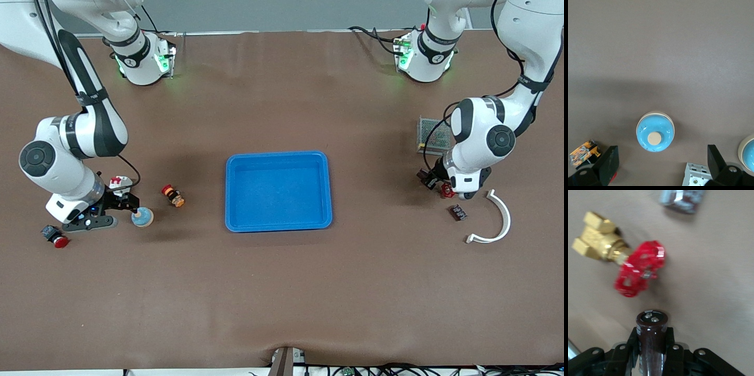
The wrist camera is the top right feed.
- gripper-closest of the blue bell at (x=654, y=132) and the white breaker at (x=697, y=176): The blue bell
